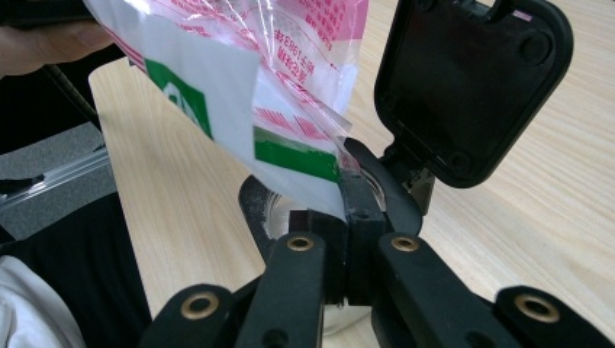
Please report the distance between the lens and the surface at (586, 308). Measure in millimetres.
Estimated at 182mm.

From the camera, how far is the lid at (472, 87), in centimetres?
11.7cm from the camera.

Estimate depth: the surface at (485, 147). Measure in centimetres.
Estimated at 11.9cm.

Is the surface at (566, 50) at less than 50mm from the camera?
no

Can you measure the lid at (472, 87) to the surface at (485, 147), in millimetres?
They're about 23mm apart.

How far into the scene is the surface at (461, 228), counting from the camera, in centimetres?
Roughly 22.1cm.

